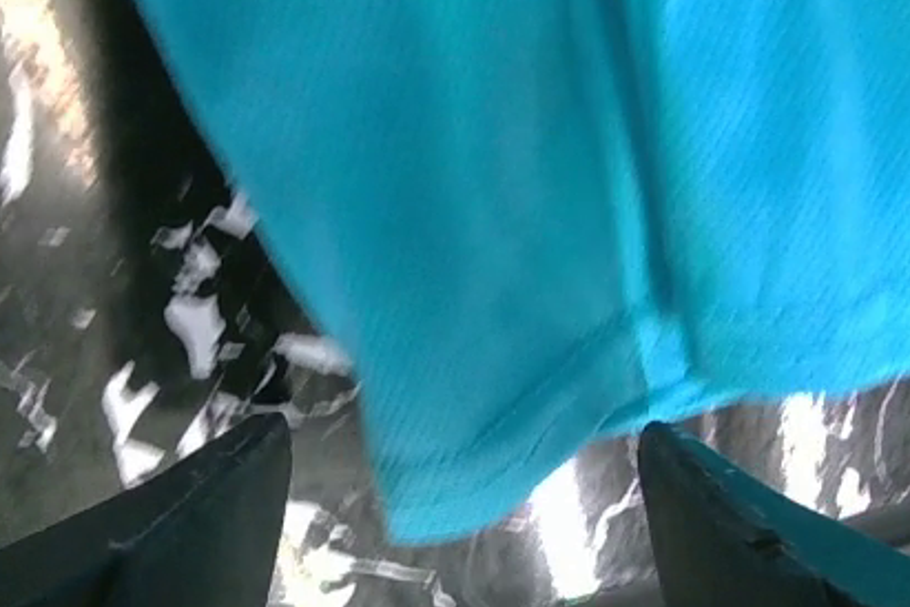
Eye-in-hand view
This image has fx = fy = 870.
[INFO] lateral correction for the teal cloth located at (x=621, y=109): right
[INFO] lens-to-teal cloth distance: 4.8 inches
